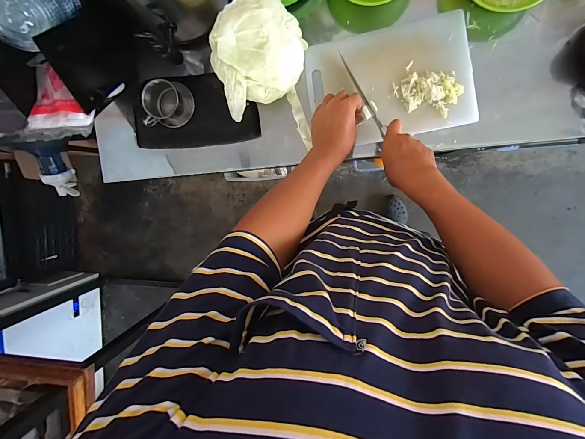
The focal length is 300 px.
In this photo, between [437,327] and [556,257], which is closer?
[437,327]

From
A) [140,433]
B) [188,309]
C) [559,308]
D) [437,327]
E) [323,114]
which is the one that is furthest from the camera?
[323,114]

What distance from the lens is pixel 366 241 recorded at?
0.388 metres

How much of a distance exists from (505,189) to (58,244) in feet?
6.732

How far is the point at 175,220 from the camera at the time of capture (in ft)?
5.092

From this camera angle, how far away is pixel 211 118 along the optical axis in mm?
627

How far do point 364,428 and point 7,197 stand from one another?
1.622 meters

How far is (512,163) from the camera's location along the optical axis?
1.213m

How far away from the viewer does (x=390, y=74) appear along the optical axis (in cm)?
55.5

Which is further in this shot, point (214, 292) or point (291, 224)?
point (291, 224)

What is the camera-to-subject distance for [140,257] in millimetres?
1568

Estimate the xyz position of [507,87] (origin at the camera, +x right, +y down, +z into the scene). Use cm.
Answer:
(40.4, -24.7, 53.1)

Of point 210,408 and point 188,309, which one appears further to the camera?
point 188,309

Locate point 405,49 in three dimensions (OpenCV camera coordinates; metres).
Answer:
(0.216, -0.324, 0.546)

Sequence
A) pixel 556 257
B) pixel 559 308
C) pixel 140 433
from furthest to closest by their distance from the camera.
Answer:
pixel 556 257, pixel 559 308, pixel 140 433

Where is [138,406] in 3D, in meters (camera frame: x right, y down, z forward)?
(-0.098, 0.120, 0.201)

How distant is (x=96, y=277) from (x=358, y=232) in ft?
5.149

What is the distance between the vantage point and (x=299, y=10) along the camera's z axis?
0.596 metres

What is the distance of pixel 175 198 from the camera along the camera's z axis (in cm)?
150.4

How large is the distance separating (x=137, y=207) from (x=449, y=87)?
1.450 metres

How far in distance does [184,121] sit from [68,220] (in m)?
1.219

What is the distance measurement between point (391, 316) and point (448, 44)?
0.532 m

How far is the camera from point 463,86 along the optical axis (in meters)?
0.528
